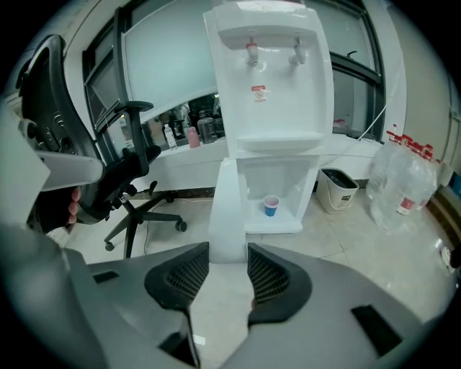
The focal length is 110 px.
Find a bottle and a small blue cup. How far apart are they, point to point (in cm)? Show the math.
Bottle: at (168, 133), depth ≈ 76.4 cm
Small blue cup: at (271, 202), depth ≈ 48.2 cm
Difference across the image ≈ 85.2 cm
Depth difference = 76.4 − 48.2 = 28.2 cm
Distance = √(difference across the image² + depth difference²) = √(85.2² + 28.2²) = 89.7 cm
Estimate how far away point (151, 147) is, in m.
0.560
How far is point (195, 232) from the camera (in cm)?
57.8
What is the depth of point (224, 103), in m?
0.219
